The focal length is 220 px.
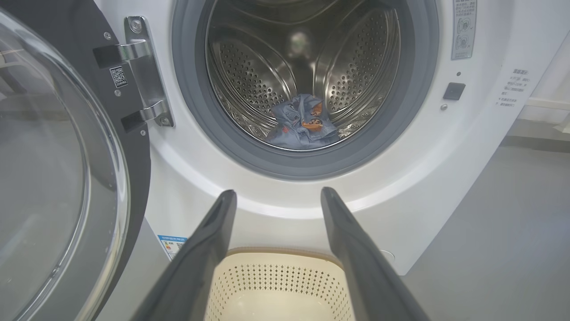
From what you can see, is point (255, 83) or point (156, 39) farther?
point (255, 83)

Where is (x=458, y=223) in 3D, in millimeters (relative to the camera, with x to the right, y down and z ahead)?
(546, 218, 663)

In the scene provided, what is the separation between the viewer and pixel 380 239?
422mm

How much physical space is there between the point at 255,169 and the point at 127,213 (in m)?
0.204

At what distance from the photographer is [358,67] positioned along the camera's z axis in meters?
0.576

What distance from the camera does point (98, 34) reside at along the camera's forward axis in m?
0.195

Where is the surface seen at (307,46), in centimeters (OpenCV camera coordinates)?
(5.7, -28.2, 56.0)

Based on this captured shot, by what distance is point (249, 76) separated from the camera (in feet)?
1.946

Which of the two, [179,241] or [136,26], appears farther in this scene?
[179,241]

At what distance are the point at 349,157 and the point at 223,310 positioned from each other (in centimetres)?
40.6

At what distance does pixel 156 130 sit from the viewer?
31.8cm

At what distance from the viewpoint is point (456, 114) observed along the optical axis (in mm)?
283

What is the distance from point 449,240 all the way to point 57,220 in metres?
0.832

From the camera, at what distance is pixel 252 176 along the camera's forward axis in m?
0.370

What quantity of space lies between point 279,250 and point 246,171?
0.184 meters

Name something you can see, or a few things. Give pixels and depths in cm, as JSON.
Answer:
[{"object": "steel drum", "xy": [267, 67], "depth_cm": 58.2}]

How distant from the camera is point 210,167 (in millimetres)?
360

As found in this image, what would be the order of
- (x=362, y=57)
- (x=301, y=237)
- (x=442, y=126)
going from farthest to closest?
1. (x=362, y=57)
2. (x=301, y=237)
3. (x=442, y=126)
